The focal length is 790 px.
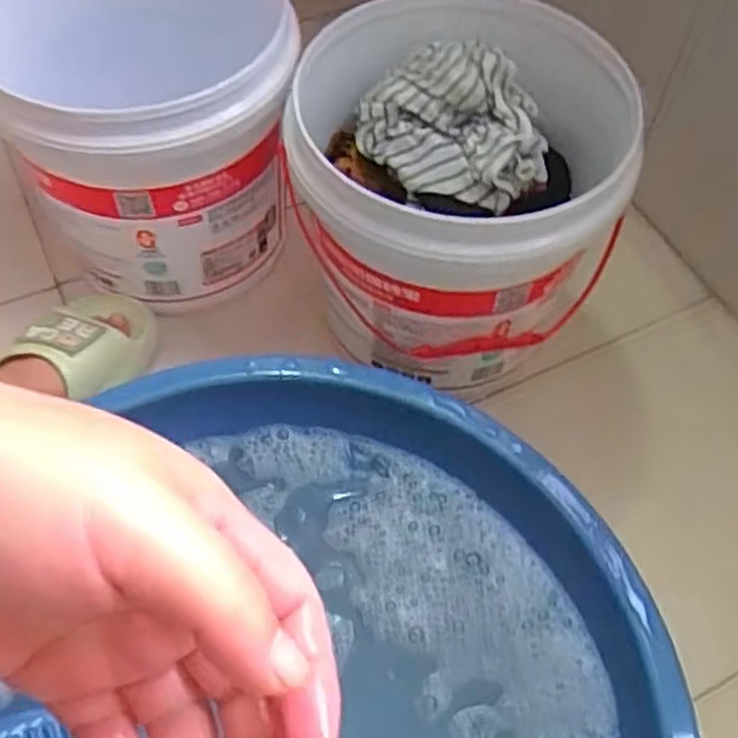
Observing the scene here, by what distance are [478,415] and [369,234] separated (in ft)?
0.505

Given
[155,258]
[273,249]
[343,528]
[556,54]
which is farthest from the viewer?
[273,249]

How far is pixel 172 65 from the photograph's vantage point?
2.682 feet

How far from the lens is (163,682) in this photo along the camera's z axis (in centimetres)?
21.2

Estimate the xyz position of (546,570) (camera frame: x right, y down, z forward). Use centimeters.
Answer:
(12.2, 13.9, 54.6)

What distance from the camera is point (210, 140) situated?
601 mm

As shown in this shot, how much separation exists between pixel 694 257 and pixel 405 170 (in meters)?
0.364

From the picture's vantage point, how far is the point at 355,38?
65.1 cm

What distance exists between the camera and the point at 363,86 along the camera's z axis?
68.5 centimetres

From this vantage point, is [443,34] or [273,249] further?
[273,249]

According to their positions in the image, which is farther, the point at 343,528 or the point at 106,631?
the point at 343,528

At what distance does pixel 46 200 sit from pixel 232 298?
19.9 centimetres

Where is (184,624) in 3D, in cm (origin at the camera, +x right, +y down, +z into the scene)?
(-3.8, 5.3, 16.3)

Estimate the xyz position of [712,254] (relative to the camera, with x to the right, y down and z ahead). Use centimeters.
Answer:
(35.5, -11.9, 81.6)

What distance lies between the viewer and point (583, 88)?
65.6cm

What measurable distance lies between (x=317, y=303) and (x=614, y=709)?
20.16 inches

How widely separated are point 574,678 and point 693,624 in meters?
0.194

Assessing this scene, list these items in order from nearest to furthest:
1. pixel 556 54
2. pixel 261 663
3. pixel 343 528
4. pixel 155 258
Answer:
pixel 261 663
pixel 343 528
pixel 556 54
pixel 155 258

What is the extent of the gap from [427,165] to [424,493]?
259mm

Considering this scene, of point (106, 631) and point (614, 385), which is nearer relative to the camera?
point (106, 631)

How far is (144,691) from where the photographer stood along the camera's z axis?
0.211 m

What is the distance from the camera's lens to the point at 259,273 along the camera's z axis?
31.73 inches

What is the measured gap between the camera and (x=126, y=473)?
0.544ft
